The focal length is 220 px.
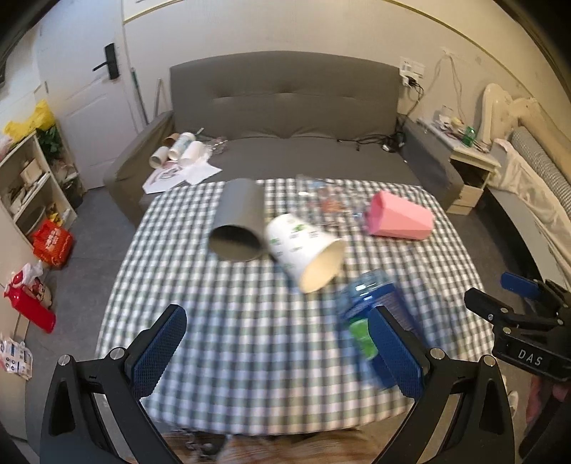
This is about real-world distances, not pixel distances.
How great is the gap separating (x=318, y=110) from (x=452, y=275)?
940mm

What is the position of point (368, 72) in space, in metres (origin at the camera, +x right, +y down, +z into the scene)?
(0.436, -0.823, 0.746)

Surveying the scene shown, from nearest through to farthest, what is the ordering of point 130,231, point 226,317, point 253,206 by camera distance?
point 226,317, point 253,206, point 130,231

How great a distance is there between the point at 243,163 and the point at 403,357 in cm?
86.8

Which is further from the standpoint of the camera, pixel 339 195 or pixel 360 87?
pixel 360 87

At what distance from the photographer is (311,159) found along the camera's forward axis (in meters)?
0.847

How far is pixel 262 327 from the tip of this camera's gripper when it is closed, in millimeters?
117

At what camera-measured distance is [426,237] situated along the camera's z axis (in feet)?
0.944

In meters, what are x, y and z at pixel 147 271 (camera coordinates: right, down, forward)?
(-0.187, 0.039, 0.276)

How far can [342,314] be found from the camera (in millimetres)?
202

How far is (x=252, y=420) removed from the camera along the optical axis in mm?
165

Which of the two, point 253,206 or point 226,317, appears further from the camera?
point 253,206

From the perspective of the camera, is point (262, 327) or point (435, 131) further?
point (435, 131)

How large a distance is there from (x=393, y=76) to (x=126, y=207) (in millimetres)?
1389

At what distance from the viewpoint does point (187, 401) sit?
17.3 cm

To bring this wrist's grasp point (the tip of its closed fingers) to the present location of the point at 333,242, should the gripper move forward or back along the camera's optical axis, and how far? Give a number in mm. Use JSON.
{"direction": "forward", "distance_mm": 92}

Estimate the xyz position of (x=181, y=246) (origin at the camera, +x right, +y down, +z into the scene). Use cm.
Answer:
(-14.2, 0.3, 30.6)

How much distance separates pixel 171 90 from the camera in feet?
2.688

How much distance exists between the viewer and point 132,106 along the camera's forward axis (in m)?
0.921

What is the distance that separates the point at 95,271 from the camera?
35.09 inches

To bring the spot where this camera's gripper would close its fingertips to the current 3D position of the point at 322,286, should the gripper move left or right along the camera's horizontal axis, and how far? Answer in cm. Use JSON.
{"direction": "right", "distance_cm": 5.5}

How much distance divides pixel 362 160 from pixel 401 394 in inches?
35.04

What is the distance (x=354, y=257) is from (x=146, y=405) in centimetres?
32.6

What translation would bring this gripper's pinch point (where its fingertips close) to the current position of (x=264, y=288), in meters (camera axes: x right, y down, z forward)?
(-0.015, 0.018, 0.133)

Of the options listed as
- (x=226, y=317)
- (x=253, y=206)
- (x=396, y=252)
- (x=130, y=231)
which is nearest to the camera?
(x=226, y=317)

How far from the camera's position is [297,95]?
0.857 m

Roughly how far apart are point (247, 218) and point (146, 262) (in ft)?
0.573
